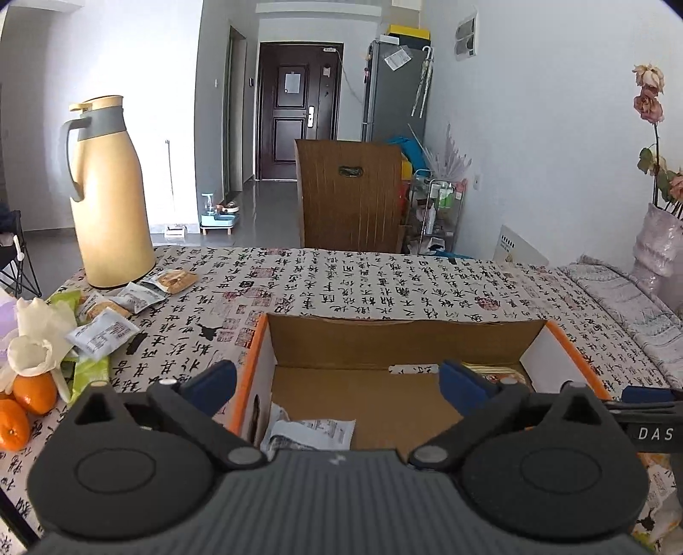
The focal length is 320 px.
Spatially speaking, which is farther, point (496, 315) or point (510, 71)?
point (510, 71)

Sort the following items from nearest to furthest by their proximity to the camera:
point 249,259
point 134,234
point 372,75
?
point 134,234 → point 249,259 → point 372,75

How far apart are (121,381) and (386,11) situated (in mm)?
4287

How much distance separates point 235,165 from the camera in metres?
3.605

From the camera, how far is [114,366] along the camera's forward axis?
11.80 inches

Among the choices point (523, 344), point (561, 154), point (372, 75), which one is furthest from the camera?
point (372, 75)

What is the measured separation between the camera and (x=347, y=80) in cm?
388.7

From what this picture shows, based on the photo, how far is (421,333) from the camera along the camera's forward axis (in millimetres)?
323

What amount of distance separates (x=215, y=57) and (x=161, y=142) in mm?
991

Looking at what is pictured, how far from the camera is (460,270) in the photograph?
1.939ft

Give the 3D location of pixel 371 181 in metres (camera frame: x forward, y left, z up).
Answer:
(1.103, -0.116, 0.372)

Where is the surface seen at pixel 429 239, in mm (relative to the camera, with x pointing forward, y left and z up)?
(2081, -608, 303)

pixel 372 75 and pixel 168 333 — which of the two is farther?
pixel 372 75

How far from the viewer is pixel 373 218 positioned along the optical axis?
1.148 metres

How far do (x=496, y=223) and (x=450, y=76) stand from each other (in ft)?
4.501

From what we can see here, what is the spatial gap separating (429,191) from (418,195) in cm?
20.6

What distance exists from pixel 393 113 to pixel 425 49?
2.469 feet

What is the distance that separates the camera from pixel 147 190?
2363mm

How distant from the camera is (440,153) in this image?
2334mm

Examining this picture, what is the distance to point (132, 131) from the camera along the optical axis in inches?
81.82

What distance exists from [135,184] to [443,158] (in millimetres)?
2335

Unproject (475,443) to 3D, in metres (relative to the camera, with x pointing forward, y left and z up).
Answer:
(0.062, -0.032, -0.037)

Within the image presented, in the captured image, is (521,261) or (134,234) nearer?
(134,234)
